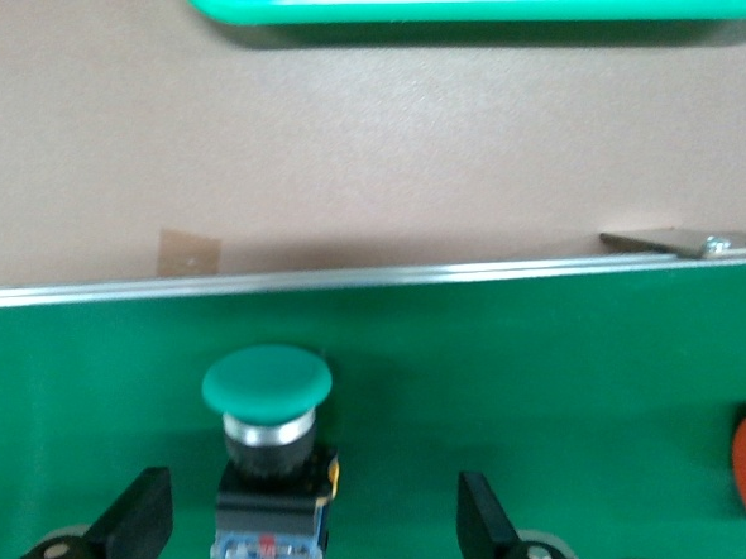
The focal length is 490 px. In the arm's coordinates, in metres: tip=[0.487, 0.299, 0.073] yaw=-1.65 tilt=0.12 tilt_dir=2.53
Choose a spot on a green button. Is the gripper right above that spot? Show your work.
Green button: at (268, 469)
Spot straight below the gripper: (318, 483)
Gap right in the picture ≈ -0.014 m
Gap up in the picture ≈ 0.012 m
Picture right, in the arm's axes = (cos(yaw), sin(yaw)) = (cos(-1.65), sin(-1.65)) = (-0.079, -0.997)
Picture up, in the arm's axes = (-sin(yaw), cos(yaw)) = (0.997, -0.079)
Move = gap right · picture right + gap up · picture up = -0.014 · (-0.079, -0.997) + 0.012 · (0.997, -0.079) = (0.013, 0.013) m
Target = tip + move = (0.487, 0.299) + (0.013, 0.013) = (0.500, 0.312) m
Distance to move = √(0.013² + 0.013²) = 0.018 m
Lined up (within 0.02 m)? 0.018 < 0.02, so yes
